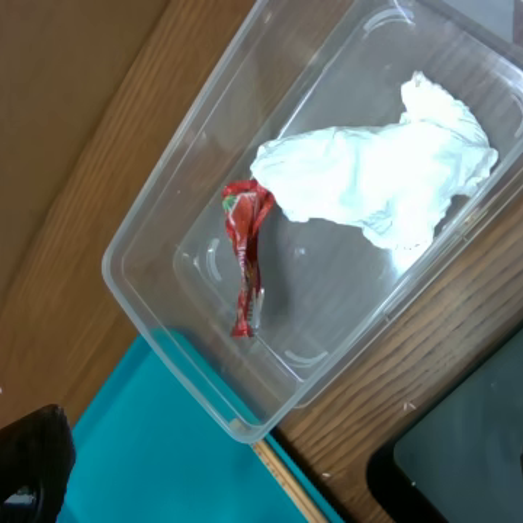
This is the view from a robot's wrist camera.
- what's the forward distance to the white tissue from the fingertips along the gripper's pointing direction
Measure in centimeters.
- Close to 25.9 cm.
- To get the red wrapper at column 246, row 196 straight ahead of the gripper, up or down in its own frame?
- It's down.
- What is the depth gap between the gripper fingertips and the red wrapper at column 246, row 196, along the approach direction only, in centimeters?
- Roughly 31.2 cm ahead of the tips.
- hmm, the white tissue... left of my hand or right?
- The answer is right.
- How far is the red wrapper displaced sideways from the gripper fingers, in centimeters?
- Estimate: 4.3 cm to the left.
